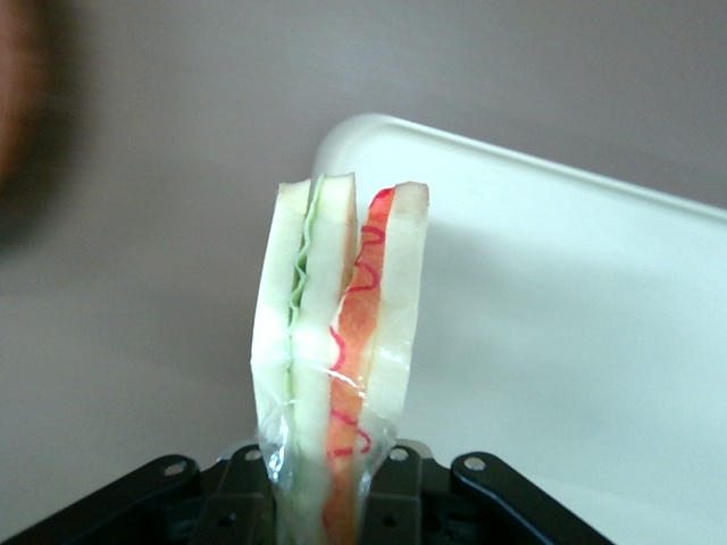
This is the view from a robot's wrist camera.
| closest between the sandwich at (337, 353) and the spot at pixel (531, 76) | sandwich at (337, 353) |
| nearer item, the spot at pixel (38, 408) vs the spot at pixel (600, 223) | spot at pixel (600, 223) |
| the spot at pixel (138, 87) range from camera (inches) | 10.4 |
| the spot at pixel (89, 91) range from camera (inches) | 10.6 |
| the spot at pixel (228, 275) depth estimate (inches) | 11.5 |
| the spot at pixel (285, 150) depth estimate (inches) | 10.5 |
